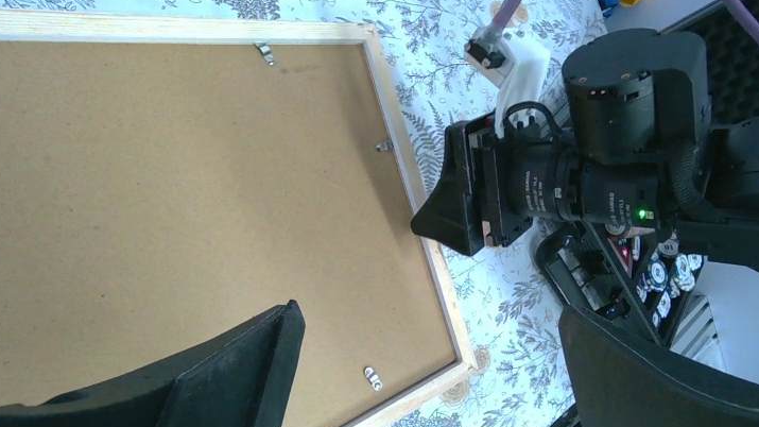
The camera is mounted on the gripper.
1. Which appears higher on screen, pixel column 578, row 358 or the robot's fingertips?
The robot's fingertips.
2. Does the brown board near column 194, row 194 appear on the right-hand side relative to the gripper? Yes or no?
No.
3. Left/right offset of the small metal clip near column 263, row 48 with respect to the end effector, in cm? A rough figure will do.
Left by 14 cm.
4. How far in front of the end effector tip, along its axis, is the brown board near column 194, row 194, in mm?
Approximately 156 mm.
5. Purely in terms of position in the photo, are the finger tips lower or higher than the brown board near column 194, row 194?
Lower.
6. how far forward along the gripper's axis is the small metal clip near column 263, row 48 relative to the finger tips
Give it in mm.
Approximately 279 mm.
